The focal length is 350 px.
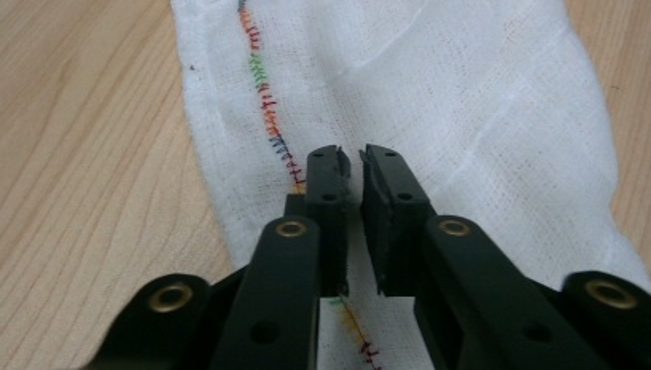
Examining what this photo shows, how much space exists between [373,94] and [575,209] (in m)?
0.067

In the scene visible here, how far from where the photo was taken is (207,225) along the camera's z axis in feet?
0.365

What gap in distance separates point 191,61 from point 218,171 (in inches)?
1.90

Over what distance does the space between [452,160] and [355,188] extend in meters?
0.030

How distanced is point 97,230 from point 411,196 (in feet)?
0.329

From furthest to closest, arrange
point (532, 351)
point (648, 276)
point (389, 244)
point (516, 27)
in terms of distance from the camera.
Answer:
1. point (516, 27)
2. point (648, 276)
3. point (389, 244)
4. point (532, 351)

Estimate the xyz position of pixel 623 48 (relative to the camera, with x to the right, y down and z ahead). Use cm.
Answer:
(11.4, -5.2, 13.1)

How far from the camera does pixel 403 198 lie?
0.079 metres

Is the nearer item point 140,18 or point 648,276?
point 648,276

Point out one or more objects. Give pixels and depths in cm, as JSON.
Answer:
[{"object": "cloth", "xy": [452, 90], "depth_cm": 11.0}]

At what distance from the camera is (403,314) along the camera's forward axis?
89 mm

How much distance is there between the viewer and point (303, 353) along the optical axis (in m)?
0.048

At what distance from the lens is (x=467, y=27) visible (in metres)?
0.120

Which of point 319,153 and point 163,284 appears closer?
point 163,284

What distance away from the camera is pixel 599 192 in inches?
4.00

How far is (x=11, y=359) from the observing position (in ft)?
0.327

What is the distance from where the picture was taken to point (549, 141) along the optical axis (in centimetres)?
10.2

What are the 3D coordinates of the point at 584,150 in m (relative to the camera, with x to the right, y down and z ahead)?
(0.080, -0.011, 0.105)
